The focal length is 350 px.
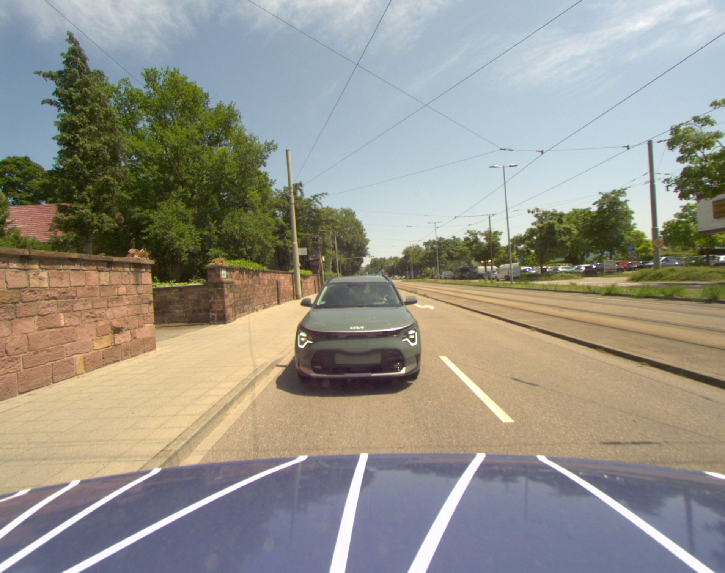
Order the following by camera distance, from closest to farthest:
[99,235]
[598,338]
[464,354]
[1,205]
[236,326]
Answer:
[464,354] < [598,338] < [236,326] < [99,235] < [1,205]

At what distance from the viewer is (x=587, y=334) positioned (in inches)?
331

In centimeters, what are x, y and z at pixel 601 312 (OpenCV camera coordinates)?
(806, 88, 1161)

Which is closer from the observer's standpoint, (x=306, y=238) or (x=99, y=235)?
(x=99, y=235)

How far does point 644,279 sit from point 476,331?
23.9m

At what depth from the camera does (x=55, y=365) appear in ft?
17.1

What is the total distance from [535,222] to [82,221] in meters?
46.6

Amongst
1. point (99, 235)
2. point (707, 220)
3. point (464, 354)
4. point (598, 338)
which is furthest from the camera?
point (707, 220)

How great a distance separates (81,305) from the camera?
573cm

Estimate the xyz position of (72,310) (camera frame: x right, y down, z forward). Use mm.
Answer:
(-4603, 370, 5514)

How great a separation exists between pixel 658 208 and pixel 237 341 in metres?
30.9

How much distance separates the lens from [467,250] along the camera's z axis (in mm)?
64276

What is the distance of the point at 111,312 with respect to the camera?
6.41 meters

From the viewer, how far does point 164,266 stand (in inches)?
1657

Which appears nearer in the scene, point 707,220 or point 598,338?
point 598,338

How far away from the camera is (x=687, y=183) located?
1805 cm

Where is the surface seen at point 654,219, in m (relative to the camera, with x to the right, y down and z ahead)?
(21.83, -5.05, 25.61)

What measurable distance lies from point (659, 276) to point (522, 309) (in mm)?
18223

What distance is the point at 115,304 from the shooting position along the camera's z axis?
649cm

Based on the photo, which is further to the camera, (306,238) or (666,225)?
(666,225)

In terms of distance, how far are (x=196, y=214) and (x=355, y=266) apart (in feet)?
163

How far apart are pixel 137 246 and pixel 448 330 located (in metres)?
37.4

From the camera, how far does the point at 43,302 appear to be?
5.05 m
